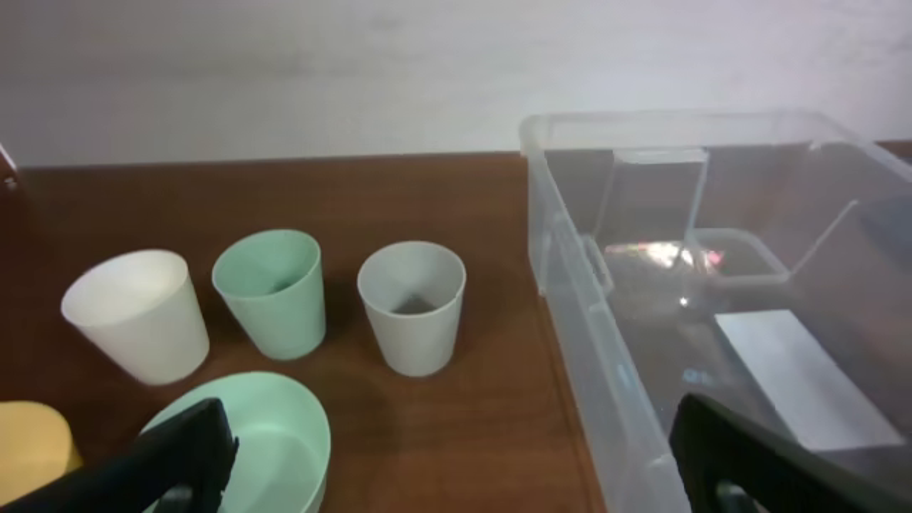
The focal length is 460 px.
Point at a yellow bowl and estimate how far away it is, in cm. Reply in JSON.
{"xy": [39, 456], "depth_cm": 27.3}
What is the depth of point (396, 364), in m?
0.349
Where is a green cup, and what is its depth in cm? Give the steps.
Location: (267, 272)
Endpoints: (263, 230), (273, 358)
Span in pixels = sqrt((273 - 263)**2 + (358 - 230)**2) = 128 px
True span ~ 10.1 cm
Depth = focal length * true span / span in pixels = 460 * 10.1 / 128 = 36.3 cm
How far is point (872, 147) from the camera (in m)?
0.368
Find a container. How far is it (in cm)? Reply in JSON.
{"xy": [720, 242], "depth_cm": 48.4}
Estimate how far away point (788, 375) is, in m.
0.357
